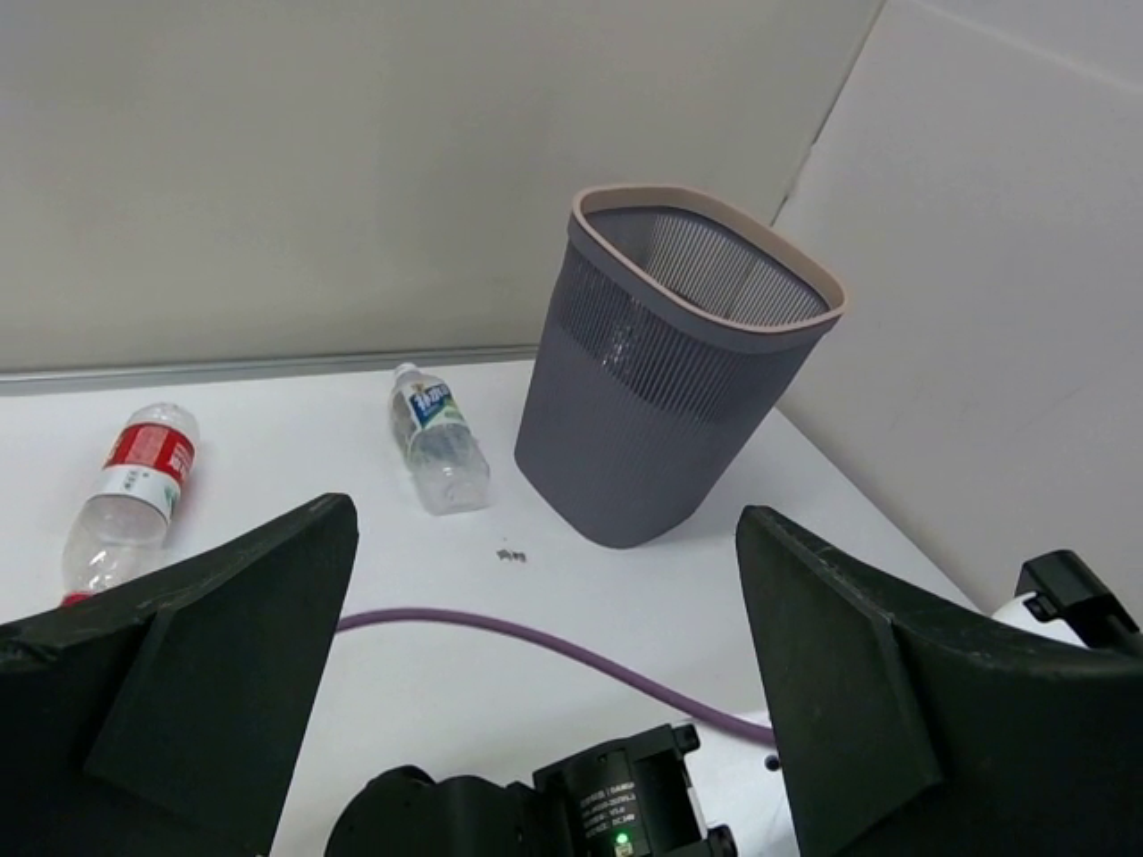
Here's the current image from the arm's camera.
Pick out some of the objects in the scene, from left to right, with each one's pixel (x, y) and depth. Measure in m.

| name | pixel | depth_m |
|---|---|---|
| clear plastic bottle | [116, 536] | 0.532 |
| clear plastic bottle | [450, 474] | 0.734 |
| gray trash bin | [677, 318] | 0.567 |

